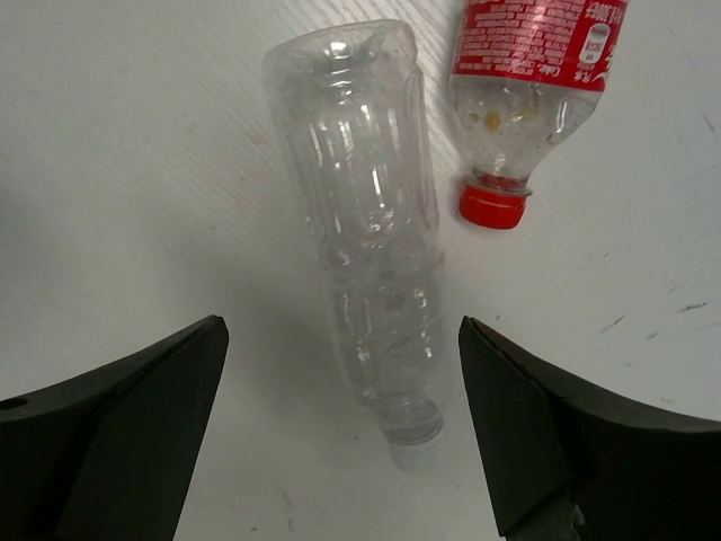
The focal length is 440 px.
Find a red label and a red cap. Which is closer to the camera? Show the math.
Red label: at (554, 42), depth ≈ 15.7 cm
Red cap: at (489, 209), depth ≈ 19.9 cm
Compare the depths: 15.7 < 19.9
Closer: red label
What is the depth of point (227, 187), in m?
0.227
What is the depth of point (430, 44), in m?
0.203
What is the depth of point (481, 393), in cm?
12.4
